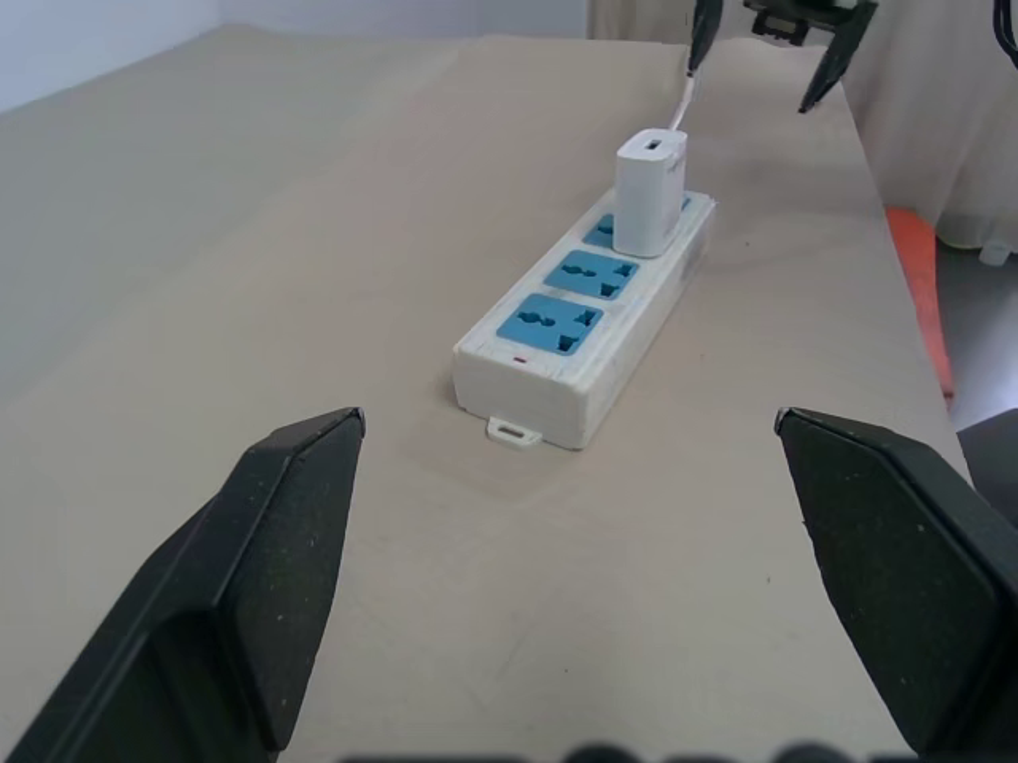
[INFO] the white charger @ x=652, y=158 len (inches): 2.3
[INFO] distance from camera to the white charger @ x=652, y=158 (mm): 258
